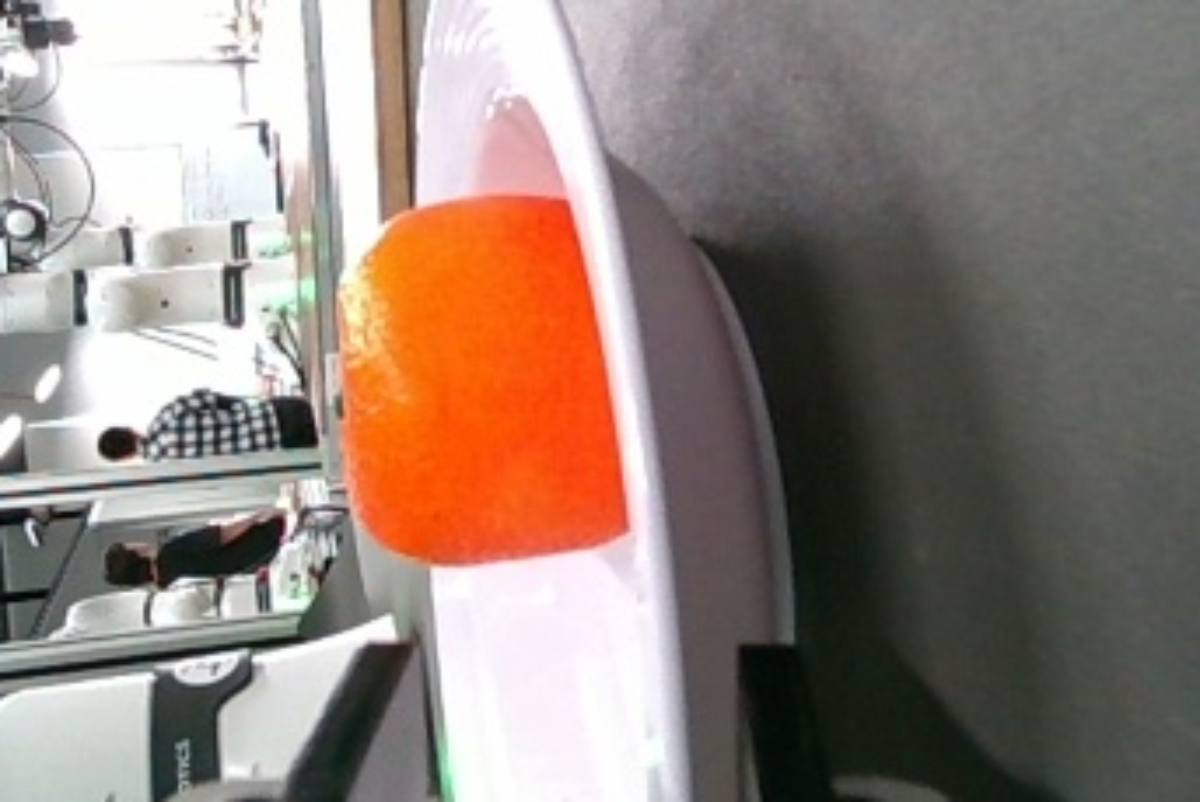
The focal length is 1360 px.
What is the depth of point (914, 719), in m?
0.16
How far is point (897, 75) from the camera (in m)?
0.16
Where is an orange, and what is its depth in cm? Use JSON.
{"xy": [477, 422], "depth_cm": 20.9}
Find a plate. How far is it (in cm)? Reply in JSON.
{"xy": [589, 667], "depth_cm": 27.8}
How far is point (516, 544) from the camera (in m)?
0.22
